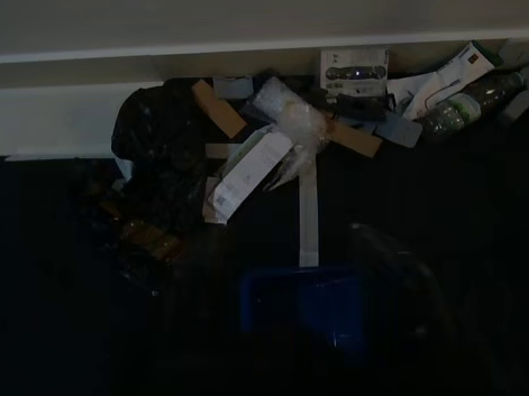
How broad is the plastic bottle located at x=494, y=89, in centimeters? 5cm.
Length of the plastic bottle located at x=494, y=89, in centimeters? 18cm.
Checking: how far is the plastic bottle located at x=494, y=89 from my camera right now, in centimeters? 74cm.
